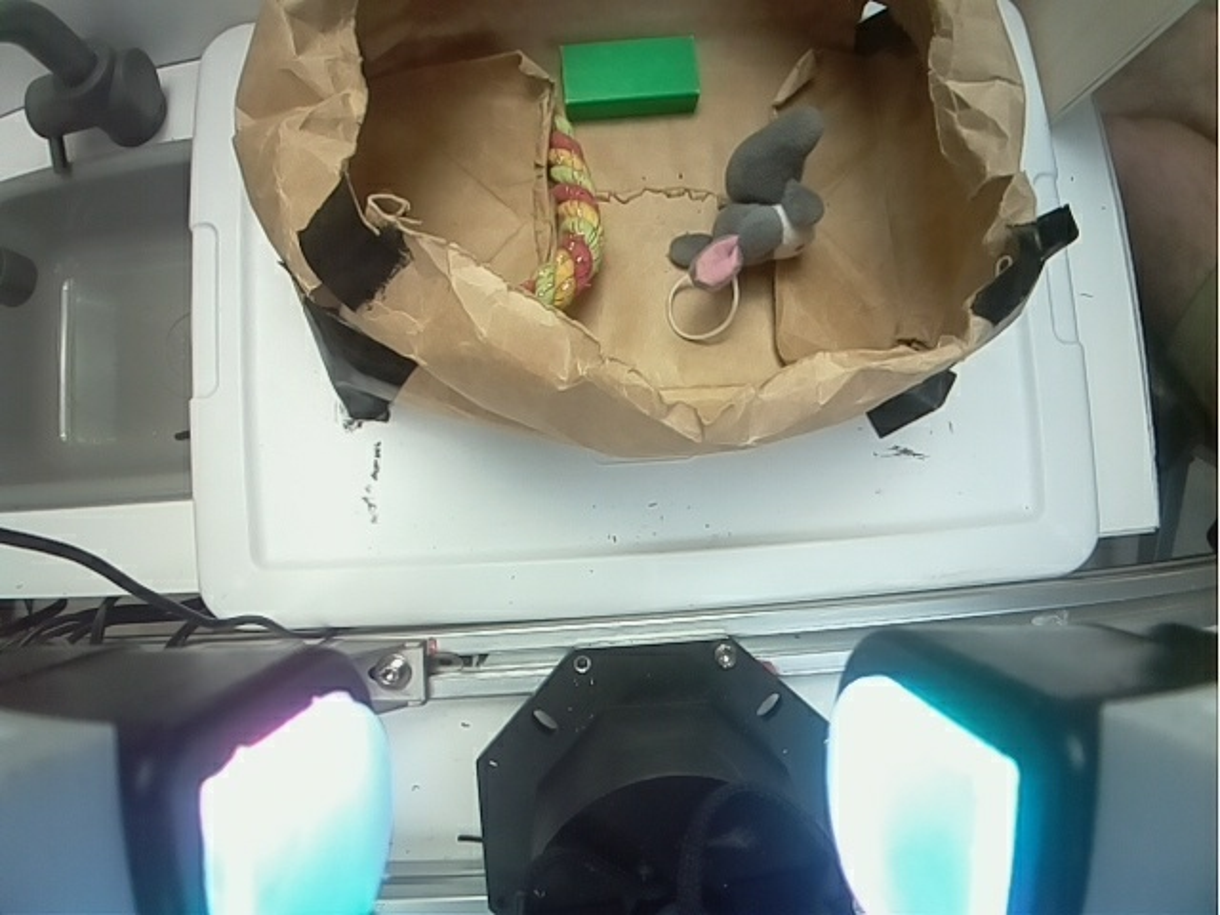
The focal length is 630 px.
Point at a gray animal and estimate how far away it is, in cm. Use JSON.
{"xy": [772, 214], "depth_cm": 24.3}
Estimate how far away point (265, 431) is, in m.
0.29
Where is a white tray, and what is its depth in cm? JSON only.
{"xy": [408, 519], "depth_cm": 28.3}
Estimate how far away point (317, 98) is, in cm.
18.2
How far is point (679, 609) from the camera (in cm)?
27.7
